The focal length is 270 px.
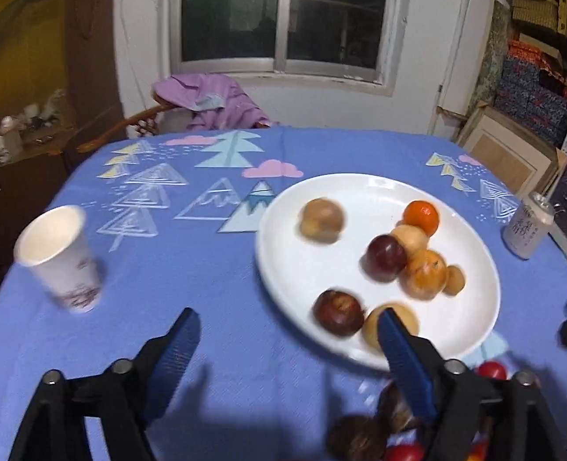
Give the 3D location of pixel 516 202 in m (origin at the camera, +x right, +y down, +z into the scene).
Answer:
(0.468, -0.063, 0.392)

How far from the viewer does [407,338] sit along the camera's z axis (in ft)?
0.278

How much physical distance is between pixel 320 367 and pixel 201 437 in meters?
0.104

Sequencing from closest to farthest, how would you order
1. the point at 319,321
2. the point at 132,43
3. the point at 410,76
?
1. the point at 319,321
2. the point at 132,43
3. the point at 410,76

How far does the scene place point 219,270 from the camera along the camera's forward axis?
255 mm

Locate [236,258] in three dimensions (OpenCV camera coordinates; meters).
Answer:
(-0.047, 0.028, 0.266)

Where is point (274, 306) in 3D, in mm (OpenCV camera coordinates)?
(-8, 65, 227)

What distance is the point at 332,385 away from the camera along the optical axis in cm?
17.6

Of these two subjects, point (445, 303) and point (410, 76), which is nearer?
point (445, 303)

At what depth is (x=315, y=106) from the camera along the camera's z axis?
4.082 feet

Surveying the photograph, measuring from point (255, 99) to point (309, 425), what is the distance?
4.318 feet

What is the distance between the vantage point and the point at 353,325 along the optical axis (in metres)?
0.185

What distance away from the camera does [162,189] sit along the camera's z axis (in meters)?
0.352

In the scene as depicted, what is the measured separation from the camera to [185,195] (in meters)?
0.344

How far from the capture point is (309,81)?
1.168 m

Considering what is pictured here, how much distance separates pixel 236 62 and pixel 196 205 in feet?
3.884

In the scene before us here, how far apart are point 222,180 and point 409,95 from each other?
1.305 metres

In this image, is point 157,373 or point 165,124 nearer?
point 157,373

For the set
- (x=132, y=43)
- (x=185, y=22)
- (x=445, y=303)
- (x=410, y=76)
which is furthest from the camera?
(x=410, y=76)

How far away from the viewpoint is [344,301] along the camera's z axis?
0.643 feet

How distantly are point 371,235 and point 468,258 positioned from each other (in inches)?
4.84

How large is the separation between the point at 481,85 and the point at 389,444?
174.3 cm

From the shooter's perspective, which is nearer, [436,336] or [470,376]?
[470,376]
